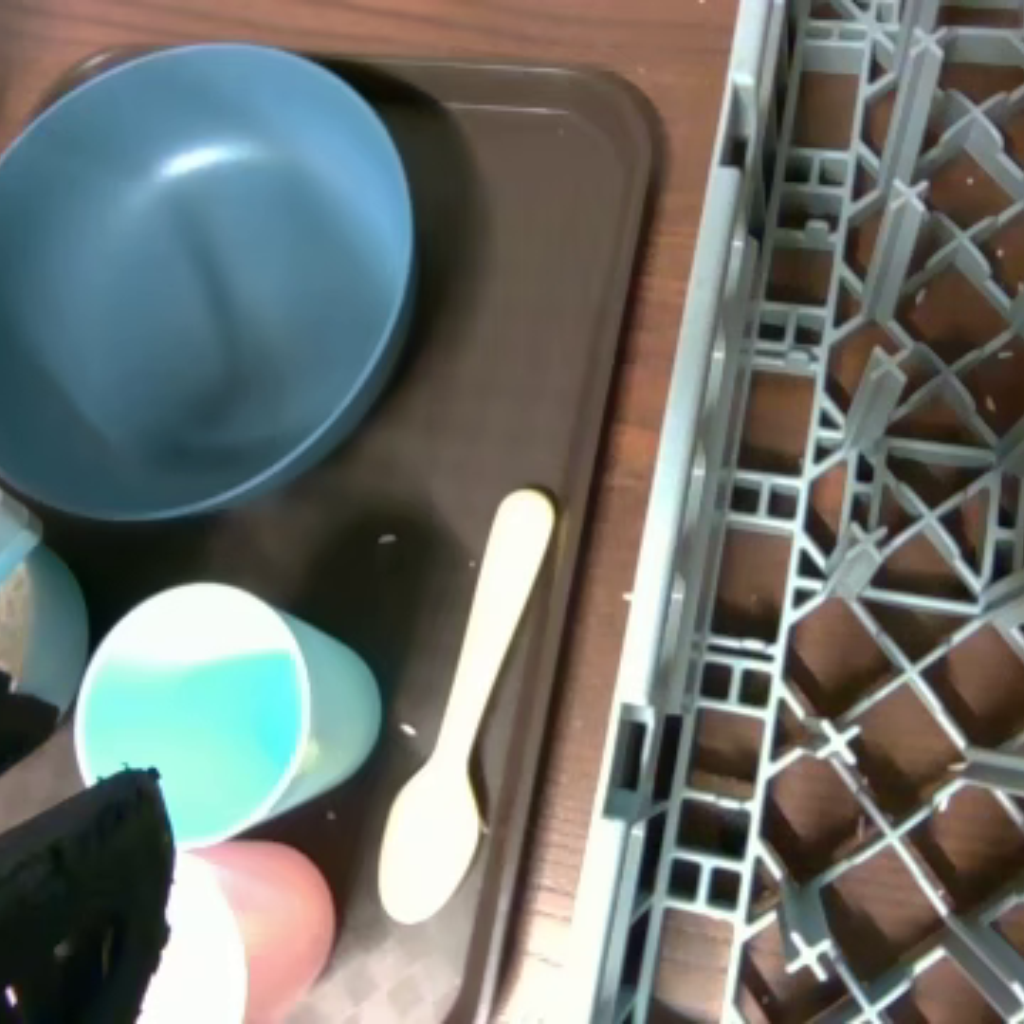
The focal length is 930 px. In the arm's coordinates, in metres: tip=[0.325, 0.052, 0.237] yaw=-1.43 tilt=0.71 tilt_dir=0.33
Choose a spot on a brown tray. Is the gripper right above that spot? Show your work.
Brown tray: pixel (521, 140)
Going straight down, the gripper lands at: (715, 784)
Offset right in the image: about -0.077 m
Offset up in the image: about 0.267 m
Image right, in the arm's axes = (cos(yaw), sin(yaw)) = (cos(-1.43), sin(-1.43)) = (0.140, -0.990)
Image up, in the arm's axes = (-sin(yaw), cos(yaw)) = (0.990, 0.140)
Move = offset right * image right + offset up * image up = -0.077 * (0.140, -0.990) + 0.267 * (0.990, 0.140) = (0.254, 0.114) m
Goal = tip + move = (0.325, 0.052) + (0.254, 0.114) = (0.579, 0.166) m
Distance to move = sqrt(0.254^2 + 0.114^2) = 0.278 m
Lined up (within 0.02 m)? 0.278 >= 0.02, so no
